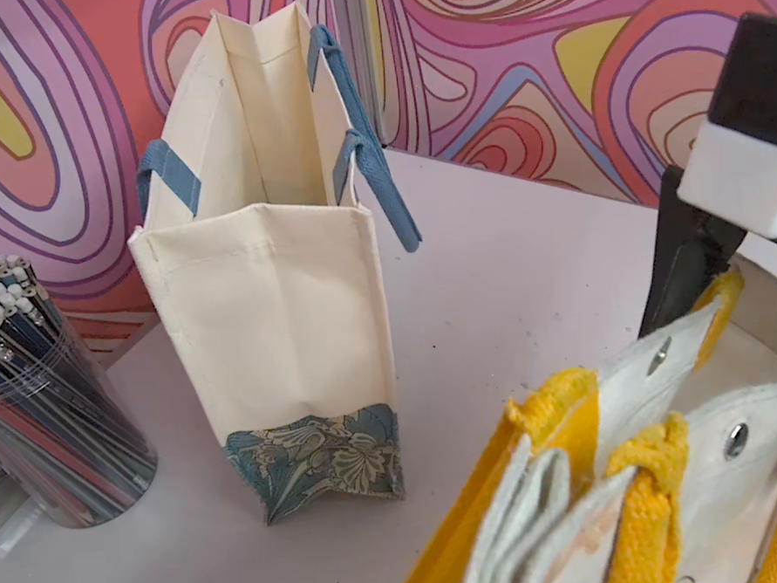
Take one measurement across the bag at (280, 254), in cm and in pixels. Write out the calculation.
Actual size: about 35.4 cm
Edge pixels: (194, 52), (383, 497)
Size in pixels = sqrt((383 - 194)^2 + (497 - 52)^2) = 483 px
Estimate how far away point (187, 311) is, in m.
0.316
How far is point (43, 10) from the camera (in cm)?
48.0
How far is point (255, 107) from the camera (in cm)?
53.6
